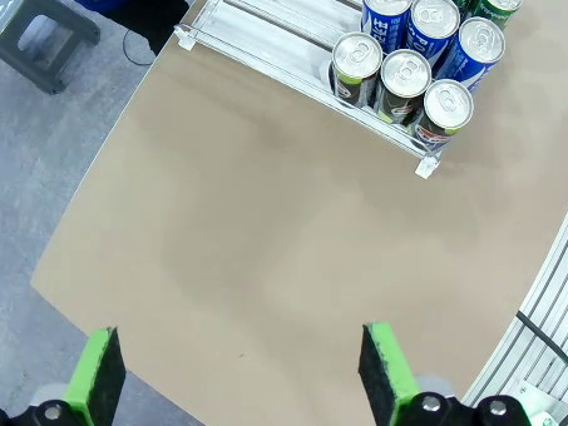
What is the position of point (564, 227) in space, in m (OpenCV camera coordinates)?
(0.462, 0.028, 0.640)

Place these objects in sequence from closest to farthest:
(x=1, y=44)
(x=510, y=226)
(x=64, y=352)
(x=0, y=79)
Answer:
(x=510, y=226)
(x=1, y=44)
(x=64, y=352)
(x=0, y=79)

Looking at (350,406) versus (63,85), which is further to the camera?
(63,85)

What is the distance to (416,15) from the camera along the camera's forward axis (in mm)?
412

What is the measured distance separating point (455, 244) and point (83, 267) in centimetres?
49.8

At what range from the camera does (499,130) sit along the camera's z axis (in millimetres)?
533

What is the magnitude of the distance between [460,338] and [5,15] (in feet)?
4.93

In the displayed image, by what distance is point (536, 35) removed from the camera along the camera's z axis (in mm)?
532

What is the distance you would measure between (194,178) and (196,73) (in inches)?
5.72

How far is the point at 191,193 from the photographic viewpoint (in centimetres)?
57.3

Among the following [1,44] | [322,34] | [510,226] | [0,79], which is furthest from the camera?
[0,79]

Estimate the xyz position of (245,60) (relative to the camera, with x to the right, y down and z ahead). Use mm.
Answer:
(-49, -201, 570)

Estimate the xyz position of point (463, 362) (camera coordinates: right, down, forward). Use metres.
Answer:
(0.231, 0.191, 0.524)

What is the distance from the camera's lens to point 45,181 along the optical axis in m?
1.54

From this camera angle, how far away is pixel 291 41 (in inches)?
22.23

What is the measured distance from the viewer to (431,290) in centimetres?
53.4

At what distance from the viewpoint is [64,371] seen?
58.15 inches

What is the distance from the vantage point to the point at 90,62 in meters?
1.55

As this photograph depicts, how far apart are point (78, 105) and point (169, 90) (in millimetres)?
1170

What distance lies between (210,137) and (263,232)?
14.2 centimetres

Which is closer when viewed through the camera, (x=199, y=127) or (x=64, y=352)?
(x=199, y=127)

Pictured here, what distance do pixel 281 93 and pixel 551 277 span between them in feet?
1.68

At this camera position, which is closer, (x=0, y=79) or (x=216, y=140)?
(x=216, y=140)
